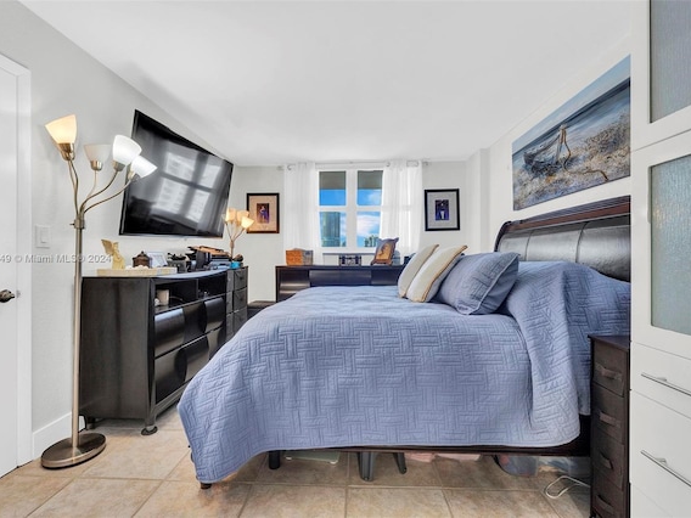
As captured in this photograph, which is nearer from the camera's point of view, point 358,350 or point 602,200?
point 358,350

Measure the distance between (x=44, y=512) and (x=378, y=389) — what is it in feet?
4.72

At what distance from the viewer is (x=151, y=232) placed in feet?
9.02

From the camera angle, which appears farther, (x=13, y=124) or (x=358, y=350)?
(x=13, y=124)

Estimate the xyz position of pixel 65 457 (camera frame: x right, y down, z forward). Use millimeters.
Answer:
(-1396, 989, 1716)

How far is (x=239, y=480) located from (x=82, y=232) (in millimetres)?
1583

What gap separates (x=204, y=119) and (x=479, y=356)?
308 centimetres

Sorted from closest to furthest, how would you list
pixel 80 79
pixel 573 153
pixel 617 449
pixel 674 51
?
pixel 674 51 < pixel 617 449 < pixel 80 79 < pixel 573 153

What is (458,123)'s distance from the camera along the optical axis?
131 inches

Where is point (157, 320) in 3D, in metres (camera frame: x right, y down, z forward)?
(-1.15, 0.38, 2.11)

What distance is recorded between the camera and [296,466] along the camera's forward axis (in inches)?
66.4

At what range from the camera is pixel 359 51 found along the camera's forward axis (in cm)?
214

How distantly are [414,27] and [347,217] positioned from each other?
3004 mm

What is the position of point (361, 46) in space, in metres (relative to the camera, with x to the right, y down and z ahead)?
(0.10, -1.29, 2.09)

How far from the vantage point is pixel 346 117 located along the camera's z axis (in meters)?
3.15

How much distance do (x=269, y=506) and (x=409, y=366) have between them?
0.81 meters

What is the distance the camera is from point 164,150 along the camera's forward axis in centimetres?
284

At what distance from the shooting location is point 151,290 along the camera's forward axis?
205 cm

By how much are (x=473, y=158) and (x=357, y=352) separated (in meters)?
3.68

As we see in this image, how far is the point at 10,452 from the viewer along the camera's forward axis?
1.67m

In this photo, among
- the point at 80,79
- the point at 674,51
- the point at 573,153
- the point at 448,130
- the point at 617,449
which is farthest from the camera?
the point at 448,130

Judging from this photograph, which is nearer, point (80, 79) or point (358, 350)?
point (358, 350)

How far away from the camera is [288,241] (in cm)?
474
